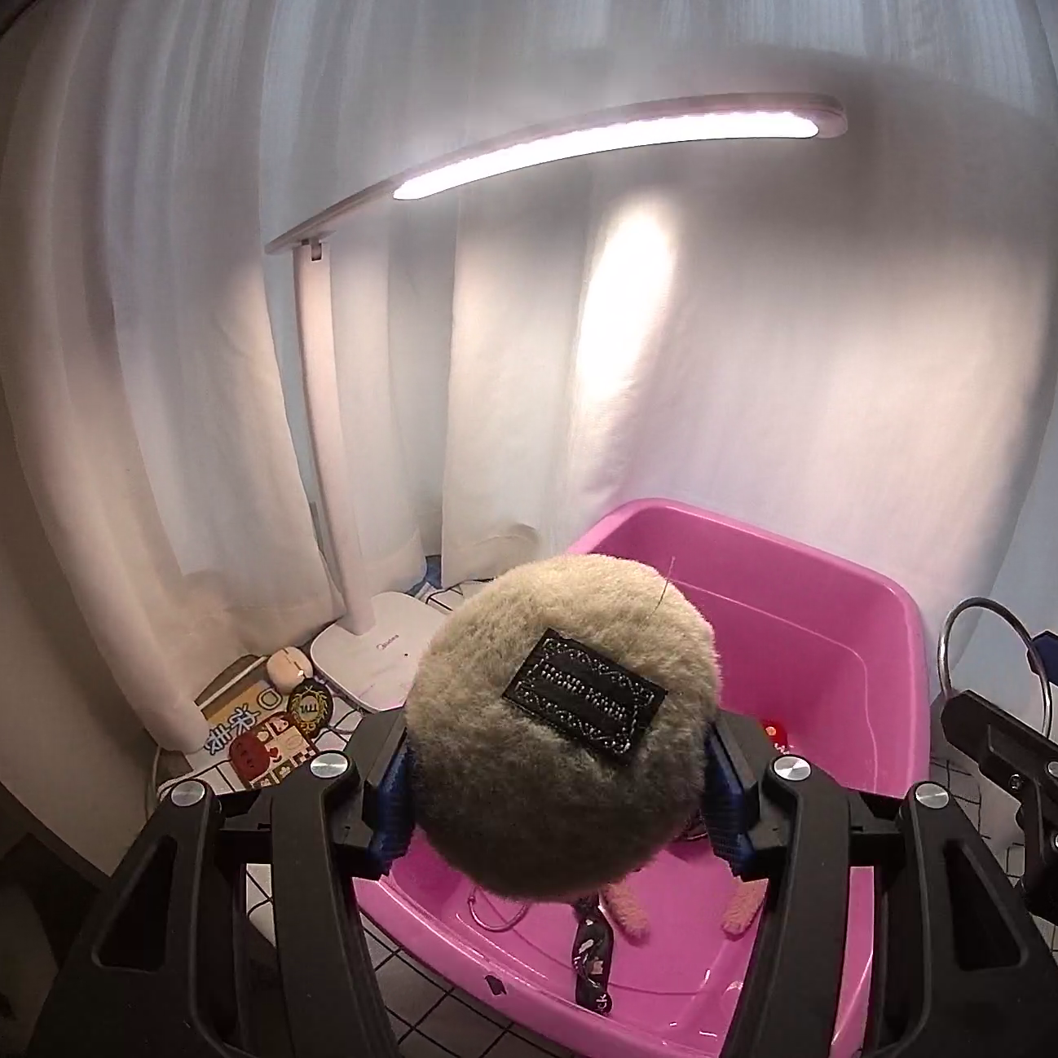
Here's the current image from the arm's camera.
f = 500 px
The object referred to as the woven black label at (584,695) is roughly 2.5 cm long.
The estimated depth of the woven black label at (584,695) from the camera is 8.3 cm.
